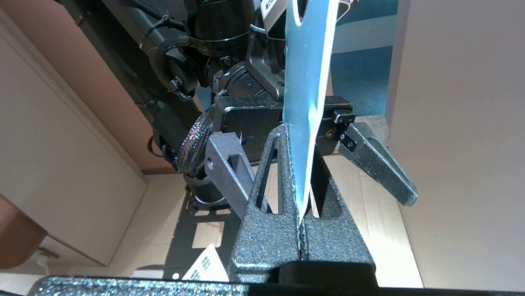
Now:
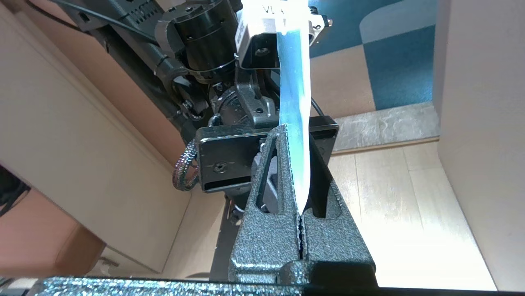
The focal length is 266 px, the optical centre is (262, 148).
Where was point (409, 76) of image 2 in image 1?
[368, 90]
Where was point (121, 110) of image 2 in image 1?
[77, 91]
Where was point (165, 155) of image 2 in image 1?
[125, 145]
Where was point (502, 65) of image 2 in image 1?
[442, 90]
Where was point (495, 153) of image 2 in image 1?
[431, 166]
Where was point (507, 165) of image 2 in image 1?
[439, 176]
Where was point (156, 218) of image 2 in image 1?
[107, 208]
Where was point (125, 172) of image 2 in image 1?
[76, 157]
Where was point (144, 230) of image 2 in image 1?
[93, 220]
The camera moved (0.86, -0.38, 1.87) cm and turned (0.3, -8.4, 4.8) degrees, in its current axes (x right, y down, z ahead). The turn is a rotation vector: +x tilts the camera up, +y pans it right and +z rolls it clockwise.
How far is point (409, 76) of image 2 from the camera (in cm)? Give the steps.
Same point in image 1: (368, 90)
Lens distortion: small
Corrected for the turn = (368, 90) rotated by (-0.3, 8.4, -4.8) degrees = (410, 76)
Parallax in x = 410 − 409 = 1 px, too small to triangulate
Estimated depth ≈ 137.3 cm
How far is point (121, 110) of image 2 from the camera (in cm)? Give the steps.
Same point in image 1: (77, 91)
Lens distortion: small
Corrected for the turn = (77, 91) rotated by (-0.3, 8.4, -4.8) degrees = (126, 110)
Parallax in x = 126 − 121 = 5 px, too small to triangulate
Estimated depth ≈ 106.9 cm
